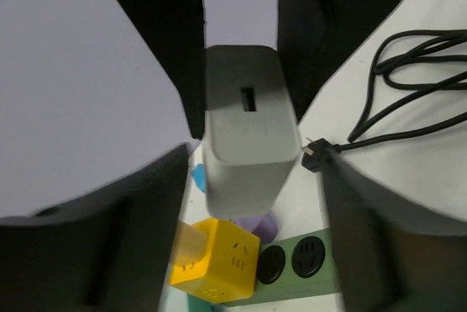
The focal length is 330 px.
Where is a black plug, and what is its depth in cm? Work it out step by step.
Pixel: (316, 150)
Opposite edges: (305, 167), (326, 141)
Size in pixels = sqrt((326 - 305)^2 + (167 - 141)^2) = 33 px
Actual size ≈ 4.0 cm
Distance = focal length * actual size / size in pixels = 330 * 4.0 / 33 = 40.0 cm
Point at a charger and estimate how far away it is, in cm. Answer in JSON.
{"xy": [250, 146], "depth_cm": 10.6}
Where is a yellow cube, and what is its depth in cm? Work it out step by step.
Pixel: (223, 277)
Opposite edges: (204, 300), (235, 224)
Size in pixels = sqrt((235 - 204)^2 + (300 - 224)^2) = 82 px
Actual size ≈ 7.8 cm
Distance = focal length * actual size / size in pixels = 330 * 7.8 / 82 = 31.4 cm
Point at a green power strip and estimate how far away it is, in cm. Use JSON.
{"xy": [312, 261], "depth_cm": 28.3}
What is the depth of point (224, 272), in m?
0.291
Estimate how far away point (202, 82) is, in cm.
10.7
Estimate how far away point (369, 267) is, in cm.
7.9
